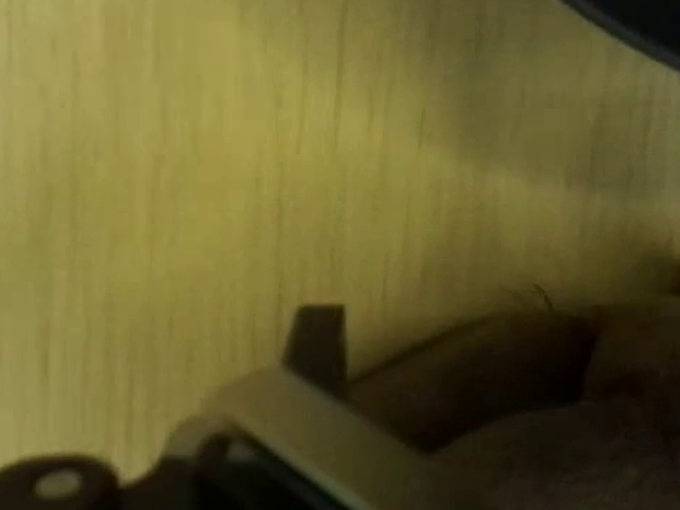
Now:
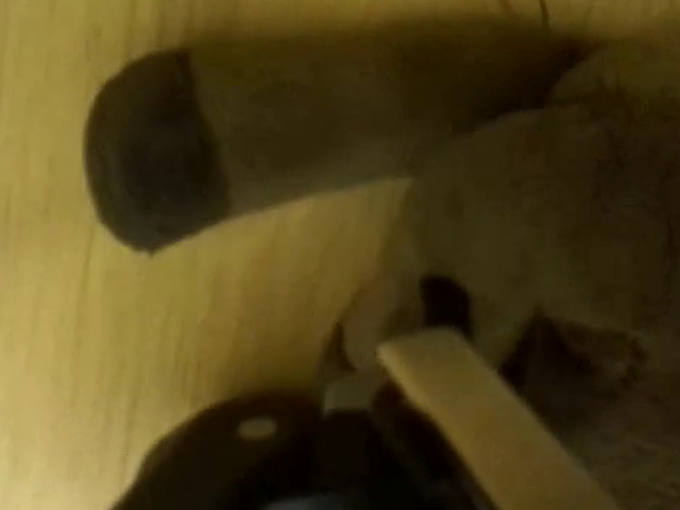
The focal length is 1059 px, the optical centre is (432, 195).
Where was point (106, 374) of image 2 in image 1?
out of view
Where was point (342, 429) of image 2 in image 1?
on the gripper
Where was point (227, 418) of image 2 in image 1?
on the gripper
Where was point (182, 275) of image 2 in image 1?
out of view
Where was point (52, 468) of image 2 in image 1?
out of view
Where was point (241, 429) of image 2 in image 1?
on the gripper
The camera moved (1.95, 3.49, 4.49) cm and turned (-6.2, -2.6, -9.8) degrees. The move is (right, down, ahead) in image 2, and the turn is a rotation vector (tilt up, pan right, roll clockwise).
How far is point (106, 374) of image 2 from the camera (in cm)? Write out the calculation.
Same point in image 1: out of view, so can't triangulate
Depth by eye ~ 19.7 cm
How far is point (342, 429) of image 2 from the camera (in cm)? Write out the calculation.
Same point in image 1: it moves with the camera, so can't triangulate
Depth by eye ~ 12.5 cm
